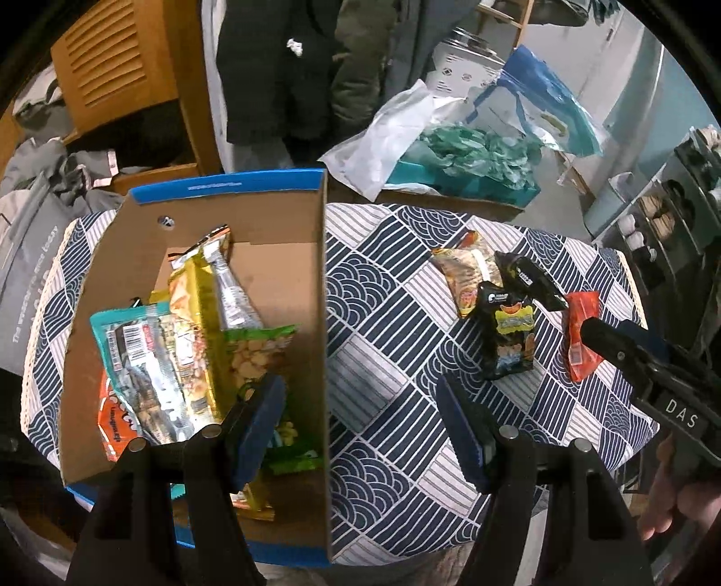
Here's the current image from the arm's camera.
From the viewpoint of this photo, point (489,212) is five hundred eighteen millimetres away.
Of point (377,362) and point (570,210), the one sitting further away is point (570,210).
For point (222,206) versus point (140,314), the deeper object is point (222,206).
